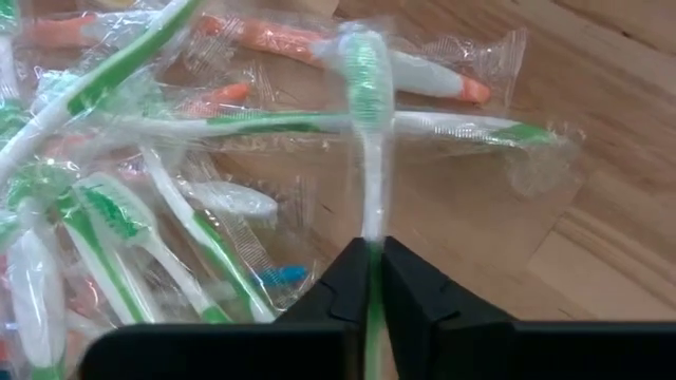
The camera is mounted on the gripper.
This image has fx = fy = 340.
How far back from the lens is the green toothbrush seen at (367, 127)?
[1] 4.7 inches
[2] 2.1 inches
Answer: [1] 4.7 inches
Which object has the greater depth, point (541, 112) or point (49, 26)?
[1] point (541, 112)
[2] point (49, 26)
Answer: [2] point (49, 26)
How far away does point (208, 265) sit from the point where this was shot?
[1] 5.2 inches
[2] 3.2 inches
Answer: [1] 5.2 inches
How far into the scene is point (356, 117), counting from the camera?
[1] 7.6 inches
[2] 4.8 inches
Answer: [2] 4.8 inches
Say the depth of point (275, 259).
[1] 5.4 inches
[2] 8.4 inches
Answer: [1] 5.4 inches
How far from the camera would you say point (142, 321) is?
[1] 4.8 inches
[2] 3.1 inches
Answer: [1] 4.8 inches
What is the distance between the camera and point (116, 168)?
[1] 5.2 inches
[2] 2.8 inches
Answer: [1] 5.2 inches
